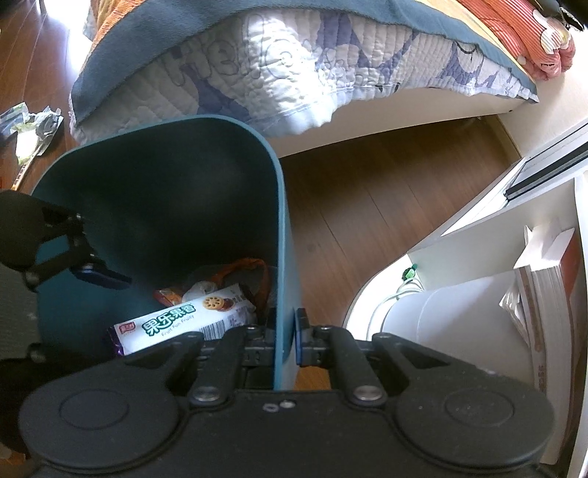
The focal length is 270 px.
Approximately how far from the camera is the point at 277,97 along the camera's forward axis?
11.6 centimetres

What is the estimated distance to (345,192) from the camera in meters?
0.446

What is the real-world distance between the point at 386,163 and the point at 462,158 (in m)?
0.343

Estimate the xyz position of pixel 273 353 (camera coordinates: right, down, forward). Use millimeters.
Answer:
(-5, 37, 93)

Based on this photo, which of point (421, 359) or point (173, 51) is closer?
point (421, 359)

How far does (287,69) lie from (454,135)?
78.5 centimetres

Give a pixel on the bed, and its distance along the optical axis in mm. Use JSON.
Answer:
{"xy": [301, 85], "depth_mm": 115}

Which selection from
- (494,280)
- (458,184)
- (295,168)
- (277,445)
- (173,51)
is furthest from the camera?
(458,184)

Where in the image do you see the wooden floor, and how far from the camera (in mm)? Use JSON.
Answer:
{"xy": [368, 199], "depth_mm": 459}

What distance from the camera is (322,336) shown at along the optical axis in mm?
100

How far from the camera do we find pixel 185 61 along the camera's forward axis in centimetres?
11.4

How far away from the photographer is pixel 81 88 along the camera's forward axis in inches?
4.14

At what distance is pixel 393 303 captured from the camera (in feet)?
1.363

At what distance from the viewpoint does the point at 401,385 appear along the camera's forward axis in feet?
0.203

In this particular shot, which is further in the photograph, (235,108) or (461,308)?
(461,308)

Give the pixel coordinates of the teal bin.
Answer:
[283, 228]

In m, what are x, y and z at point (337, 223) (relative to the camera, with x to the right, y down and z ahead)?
(0.079, -0.040, 0.425)

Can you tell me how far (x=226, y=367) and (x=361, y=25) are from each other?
191mm

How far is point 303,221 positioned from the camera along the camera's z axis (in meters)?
0.406

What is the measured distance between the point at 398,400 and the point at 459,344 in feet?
0.872
